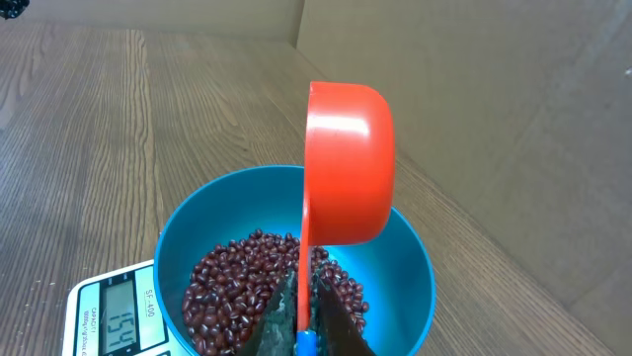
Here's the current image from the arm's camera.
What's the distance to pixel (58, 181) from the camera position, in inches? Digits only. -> 13.4
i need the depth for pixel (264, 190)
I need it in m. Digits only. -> 0.265
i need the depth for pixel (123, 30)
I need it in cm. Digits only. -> 75.8
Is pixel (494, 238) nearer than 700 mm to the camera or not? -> Yes.
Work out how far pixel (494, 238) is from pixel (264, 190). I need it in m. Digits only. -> 0.315
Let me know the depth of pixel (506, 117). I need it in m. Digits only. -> 0.379
